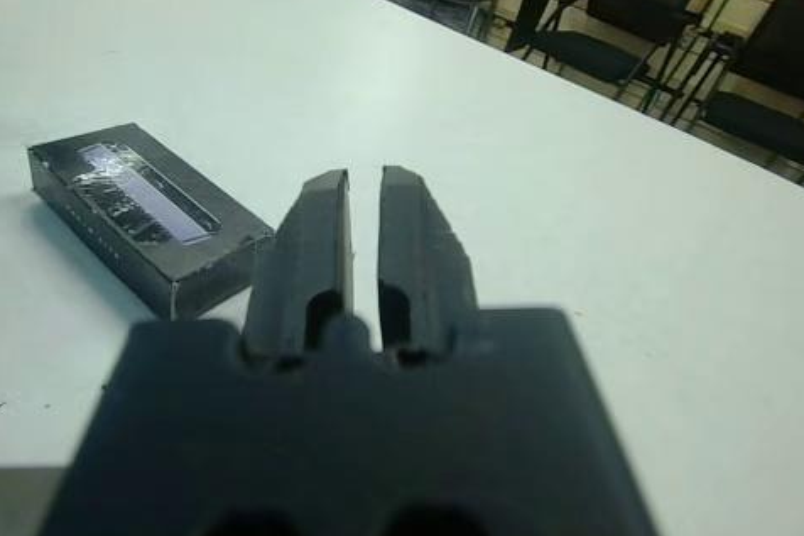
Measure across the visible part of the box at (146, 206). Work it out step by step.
Physical size ≈ 6.3 cm
Edges: (105, 262), (181, 161)
Apparent size = √((181 − 105)² + (262 − 161)²) = 126 px
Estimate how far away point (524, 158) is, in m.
0.413
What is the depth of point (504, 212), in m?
0.339
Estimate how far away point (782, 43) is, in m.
1.835
